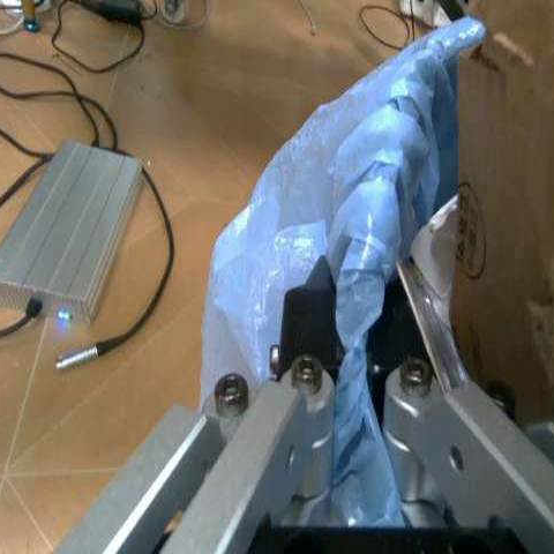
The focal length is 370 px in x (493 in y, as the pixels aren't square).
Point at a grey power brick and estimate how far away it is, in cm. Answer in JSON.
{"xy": [64, 242], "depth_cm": 56.3}
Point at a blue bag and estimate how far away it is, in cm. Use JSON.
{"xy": [289, 231], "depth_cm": 14.7}
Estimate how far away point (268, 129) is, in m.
0.909
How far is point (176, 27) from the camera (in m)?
1.030
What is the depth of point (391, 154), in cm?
12.2
